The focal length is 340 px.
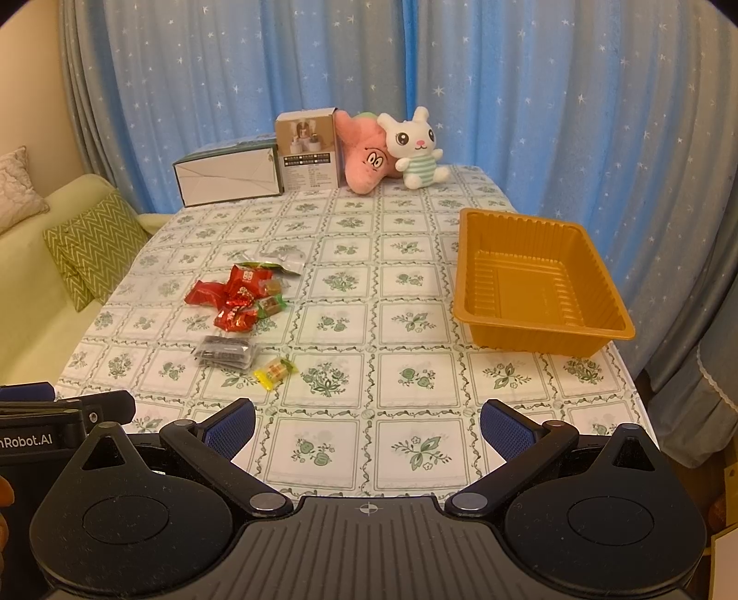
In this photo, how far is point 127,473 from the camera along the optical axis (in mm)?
56

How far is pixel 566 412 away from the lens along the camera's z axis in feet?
1.025

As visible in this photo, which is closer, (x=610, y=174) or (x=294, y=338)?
(x=294, y=338)

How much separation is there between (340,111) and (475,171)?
39.3cm

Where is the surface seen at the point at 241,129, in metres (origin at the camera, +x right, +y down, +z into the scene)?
(-0.423, -0.639, 0.981)

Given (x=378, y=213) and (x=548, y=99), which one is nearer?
(x=378, y=213)

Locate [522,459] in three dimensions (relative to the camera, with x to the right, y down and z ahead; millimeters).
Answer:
(36, 32, 70)

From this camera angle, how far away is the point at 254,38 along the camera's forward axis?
76.9cm

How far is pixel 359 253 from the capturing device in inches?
21.75

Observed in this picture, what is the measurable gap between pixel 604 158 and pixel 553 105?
21.0cm

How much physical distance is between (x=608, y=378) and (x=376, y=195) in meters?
0.583

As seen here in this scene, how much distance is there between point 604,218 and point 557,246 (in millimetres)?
616

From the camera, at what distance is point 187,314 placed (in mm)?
465

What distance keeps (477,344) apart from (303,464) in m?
0.232

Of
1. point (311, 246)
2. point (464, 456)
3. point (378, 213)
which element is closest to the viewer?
point (464, 456)

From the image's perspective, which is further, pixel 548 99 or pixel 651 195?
pixel 651 195

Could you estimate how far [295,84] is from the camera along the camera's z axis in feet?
2.885

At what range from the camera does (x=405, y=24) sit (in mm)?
645

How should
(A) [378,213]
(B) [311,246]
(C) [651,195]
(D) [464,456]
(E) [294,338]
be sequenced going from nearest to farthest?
1. (D) [464,456]
2. (E) [294,338]
3. (B) [311,246]
4. (A) [378,213]
5. (C) [651,195]

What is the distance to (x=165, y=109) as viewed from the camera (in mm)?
997

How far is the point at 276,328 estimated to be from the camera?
0.435 metres

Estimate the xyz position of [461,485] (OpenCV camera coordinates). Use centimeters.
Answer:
(8.3, 14.5, 27.2)

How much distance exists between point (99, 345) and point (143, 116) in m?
1.173
